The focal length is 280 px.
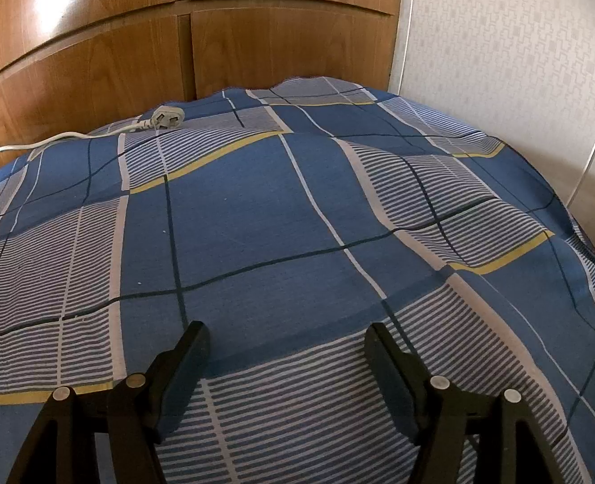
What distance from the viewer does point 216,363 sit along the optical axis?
106mm

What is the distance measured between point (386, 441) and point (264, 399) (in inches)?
2.11

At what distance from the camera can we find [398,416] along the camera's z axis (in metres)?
0.068

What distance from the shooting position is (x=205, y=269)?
0.142m

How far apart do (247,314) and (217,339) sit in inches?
0.74

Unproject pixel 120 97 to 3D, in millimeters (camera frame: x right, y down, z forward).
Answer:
(-261, -220, 308)

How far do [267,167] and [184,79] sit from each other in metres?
0.291

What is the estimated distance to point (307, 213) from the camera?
0.596 ft

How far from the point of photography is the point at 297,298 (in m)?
0.134

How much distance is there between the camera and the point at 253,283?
0.453 feet

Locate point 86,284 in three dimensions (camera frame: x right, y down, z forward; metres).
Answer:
(-0.125, 0.024, 0.126)

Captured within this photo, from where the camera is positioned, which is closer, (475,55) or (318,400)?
(318,400)

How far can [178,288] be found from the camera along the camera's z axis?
13.2cm

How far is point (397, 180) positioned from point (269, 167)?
93 millimetres

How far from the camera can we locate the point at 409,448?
0.268 ft

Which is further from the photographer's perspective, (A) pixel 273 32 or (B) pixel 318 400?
(A) pixel 273 32

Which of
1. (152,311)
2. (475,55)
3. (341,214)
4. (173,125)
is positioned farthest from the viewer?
(475,55)
